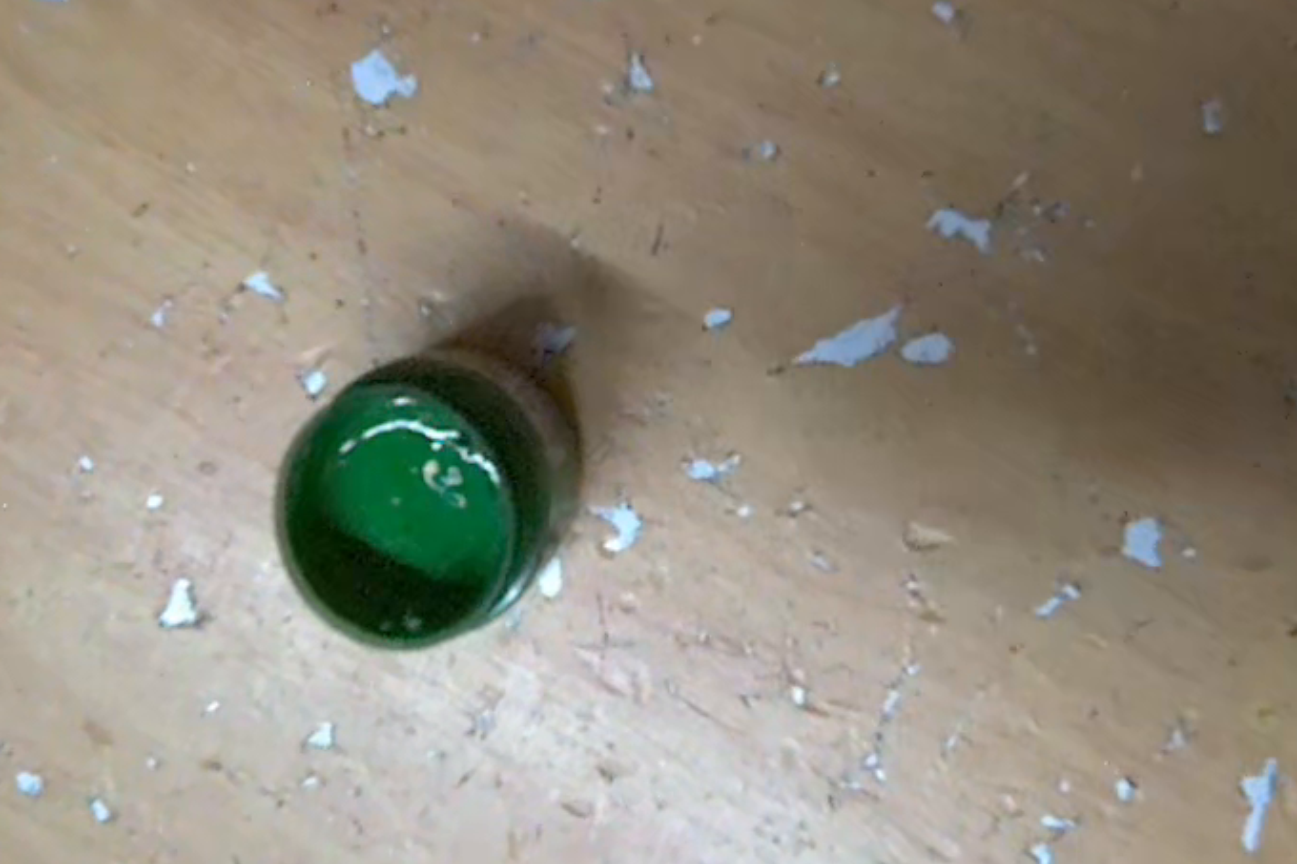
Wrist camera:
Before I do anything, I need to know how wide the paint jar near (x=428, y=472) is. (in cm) 3.2 cm.
